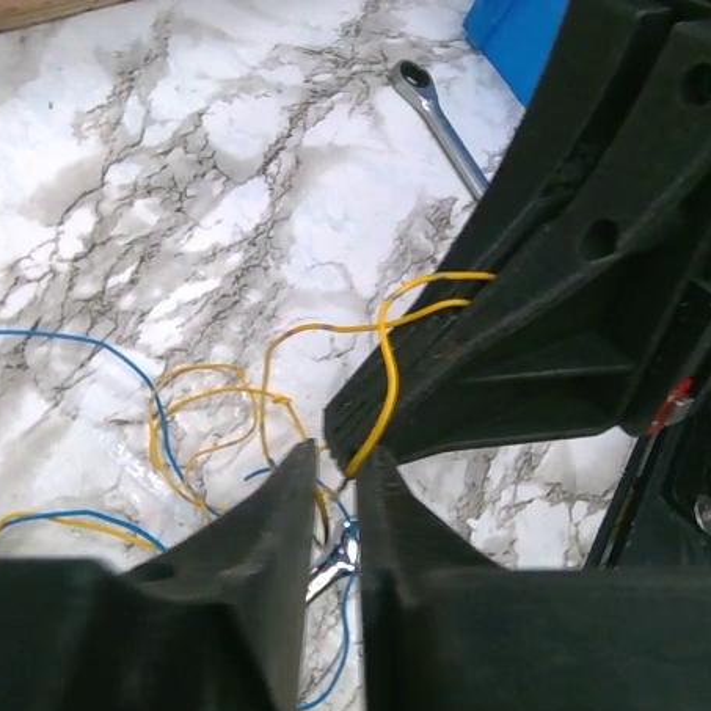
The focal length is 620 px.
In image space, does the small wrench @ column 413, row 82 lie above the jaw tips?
Yes.

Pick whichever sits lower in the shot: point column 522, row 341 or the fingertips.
The fingertips.

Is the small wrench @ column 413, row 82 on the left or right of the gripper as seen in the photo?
Right.

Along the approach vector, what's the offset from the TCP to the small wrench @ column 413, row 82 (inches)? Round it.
16 in.

